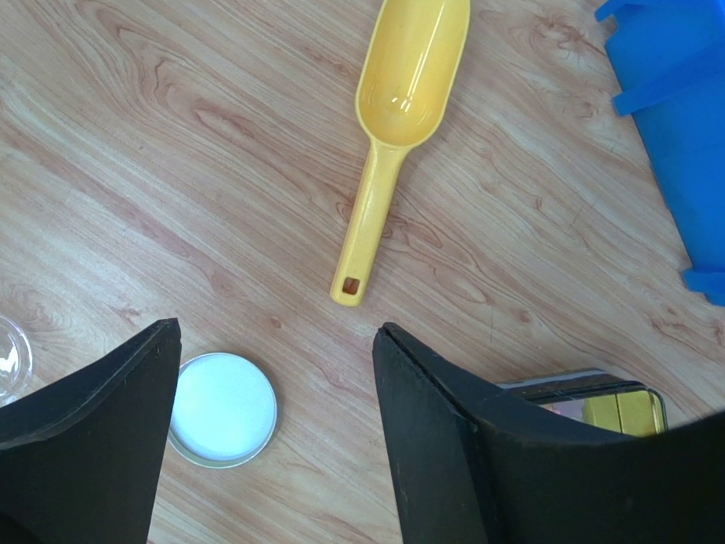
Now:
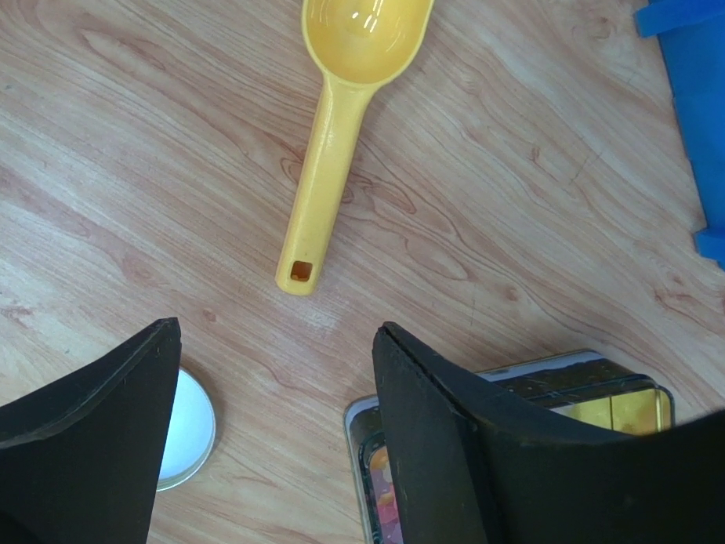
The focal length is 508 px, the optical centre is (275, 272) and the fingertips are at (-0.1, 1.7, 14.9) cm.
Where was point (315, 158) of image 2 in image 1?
[363, 199]
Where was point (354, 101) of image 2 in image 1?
[393, 158]
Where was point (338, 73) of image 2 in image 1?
[381, 138]
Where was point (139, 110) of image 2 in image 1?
[233, 165]
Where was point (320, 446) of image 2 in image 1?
[363, 441]
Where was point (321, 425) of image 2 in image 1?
[364, 421]
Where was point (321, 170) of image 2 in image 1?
[367, 209]
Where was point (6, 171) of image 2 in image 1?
[133, 206]
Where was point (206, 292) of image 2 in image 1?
[274, 304]
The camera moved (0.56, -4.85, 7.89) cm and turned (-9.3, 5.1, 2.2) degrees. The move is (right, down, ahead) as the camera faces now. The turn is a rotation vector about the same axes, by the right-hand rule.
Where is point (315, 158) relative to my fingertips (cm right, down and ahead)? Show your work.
Same point in image 1: (363, 199)
Lens distortion: small
Without the rotation = (363, 199) rotated by (9.3, -5.1, -2.2) degrees = (315, 111)
Parallax in y = 111 - 158 = -47 px
Pixels from centre = 111 - 272 = -161 px
Depth = (focal length · move down - pixels from centre · move ahead) / parallax = (508 · (-4.85) - (-161) · 7.89) / (-47) = (-2463.8 - (-1270.29)) / (-47) = -1193.51 / (-47) = 25.4 cm
Right of the camera = (x - centre x) · depth / focal length = (315 - 275) · 25.4 / 508 = 2.0 cm
Down from the camera = (y - centre y) · depth / focal length = (158 - 272) · 25.4 / 508 = -5.7 cm
Offset = (right, down, depth) - fingertips = (2.0, -5.7, 25.4) - (-0.1, 1.7, 14.9) = (2.1, -7.4, 10.5) cm
Would closing now pinch that exact spot? no
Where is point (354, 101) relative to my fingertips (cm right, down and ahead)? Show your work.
Same point in image 1: (393, 158)
Lens distortion: small
Without the rotation = (393, 158) rotated by (9.3, -5.1, -2.2) degrees = (345, 66)
Parallax in y = 66 - 101 = -35 px
Pixels from centre = 66 - 272 = -206 px
Depth = (focal length · move down - pixels from centre · move ahead) / parallax = (508 · (-4.85) - (-206) · 7.89) / (-35) = (-2463.8 - (-1625.34)) / (-35) = -838.46 / (-35) = 24.0 cm
Right of the camera = (x - centre x) · depth / focal length = (354 - 275) · 24.0 / 508 = 3.7 cm
Down from the camera = (y - centre y) · depth / focal length = (101 - 272) · 24.0 / 508 = -8.1 cm
Offset = (right, down, depth) - fingertips = (3.7, -8.1, 24.0) - (-0.1, 1.7, 14.9) = (3.8, -9.8, 9.1) cm
Would closing now pinch that exact spot? no
